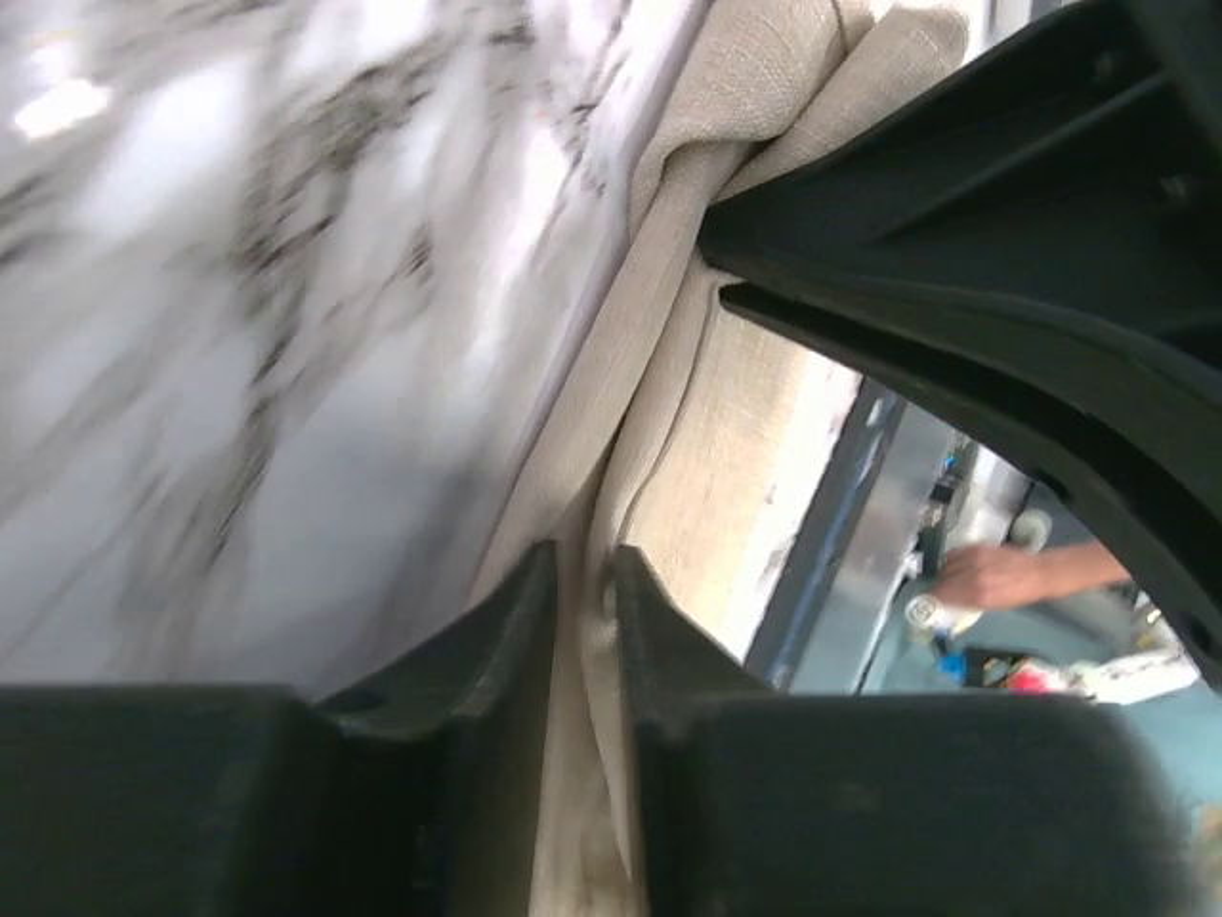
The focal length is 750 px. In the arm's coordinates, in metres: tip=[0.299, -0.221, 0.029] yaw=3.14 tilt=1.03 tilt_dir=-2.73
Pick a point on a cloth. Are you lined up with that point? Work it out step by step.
Cloth: at (673, 409)
Going straight down, the gripper lands at: (538, 543)
Error right in the image: about 0.038 m
Error up in the image: about 0.017 m
Image right, in the arm's axes = (cos(yaw), sin(yaw)) = (cos(3.14), sin(3.14)) = (-1.000, 0.002)
Image up, in the arm's axes = (-sin(yaw), cos(yaw)) = (-0.002, -1.000)
Move = error right * image right + error up * image up = 0.038 * (-1.000, 0.002) + 0.017 * (-0.002, -1.000) = (-0.038, -0.017) m
Goal = tip + move = (0.299, -0.221) + (-0.038, -0.017) = (0.261, -0.238) m
Length of the move = sqrt((-0.038)^2 + (-0.017)^2) = 0.042 m
Lined up (within 0.02 m)? 0.042 >= 0.02, so no
